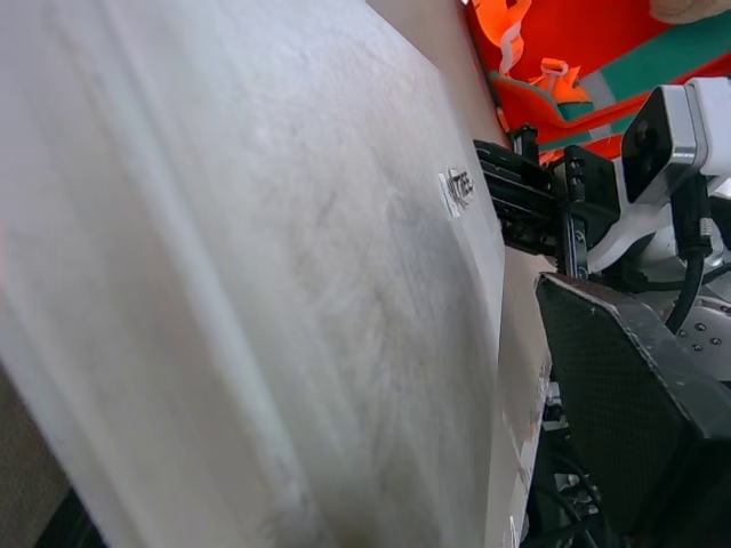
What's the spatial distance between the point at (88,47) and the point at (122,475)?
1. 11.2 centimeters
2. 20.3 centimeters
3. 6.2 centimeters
3.

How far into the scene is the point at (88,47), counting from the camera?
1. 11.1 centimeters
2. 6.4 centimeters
2.

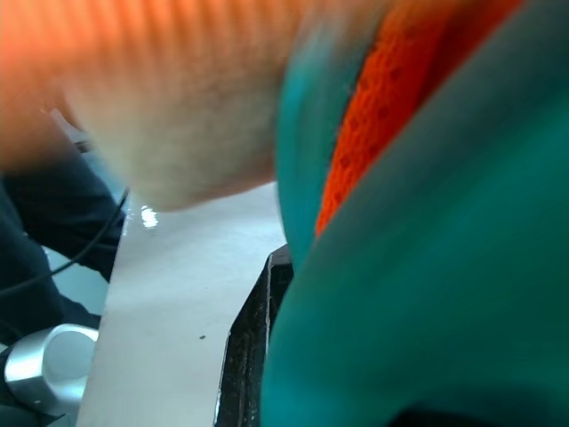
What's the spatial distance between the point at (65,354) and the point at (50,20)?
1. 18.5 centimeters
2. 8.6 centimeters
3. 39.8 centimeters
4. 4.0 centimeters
3.

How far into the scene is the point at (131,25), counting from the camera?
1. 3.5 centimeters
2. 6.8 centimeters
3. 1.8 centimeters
2.

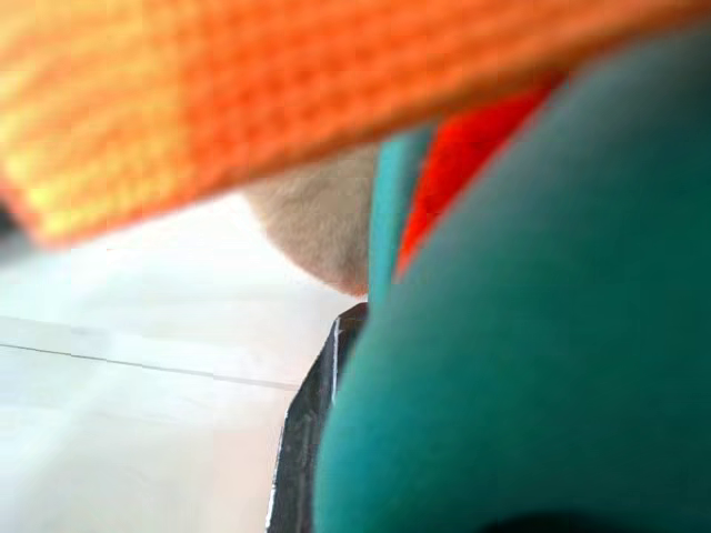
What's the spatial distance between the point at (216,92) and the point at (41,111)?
2.2 centimeters.

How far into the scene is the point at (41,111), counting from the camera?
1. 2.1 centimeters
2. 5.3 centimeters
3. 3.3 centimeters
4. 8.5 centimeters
2.

